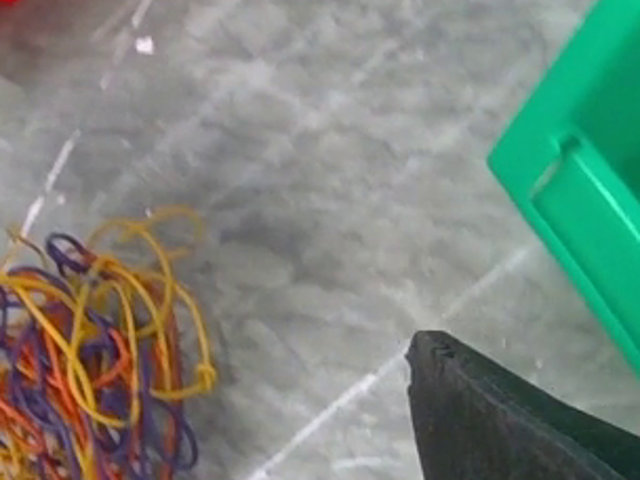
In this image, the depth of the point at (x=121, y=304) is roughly 28 cm.
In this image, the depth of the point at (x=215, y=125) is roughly 30 cm.
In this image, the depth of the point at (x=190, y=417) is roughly 28 cm.
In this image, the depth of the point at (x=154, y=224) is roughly 30 cm.
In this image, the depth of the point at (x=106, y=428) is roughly 24 cm.
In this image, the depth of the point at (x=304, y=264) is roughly 28 cm.
